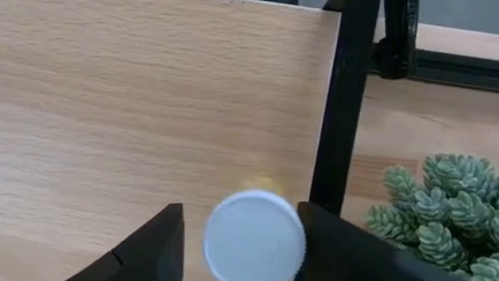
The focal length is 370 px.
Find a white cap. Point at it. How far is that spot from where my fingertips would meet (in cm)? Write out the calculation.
Where the fingertips would meet: pixel (247, 216), depth ≈ 10.9 cm
White cap: pixel (253, 235), depth ≈ 8.9 cm
Forward = object depth - fingertip depth = 8.9 - 10.9 = -2.0 cm
Right of the fingertips ≈ 0.0 cm
Down from the fingertips ≈ 0.1 cm
Distance = √(forward² + right² + down²) = √((-2.0)² + 0.0² + 0.1²) = 2.0 cm
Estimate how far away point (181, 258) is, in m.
0.094
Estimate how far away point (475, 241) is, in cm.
18.8
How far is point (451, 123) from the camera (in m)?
0.286
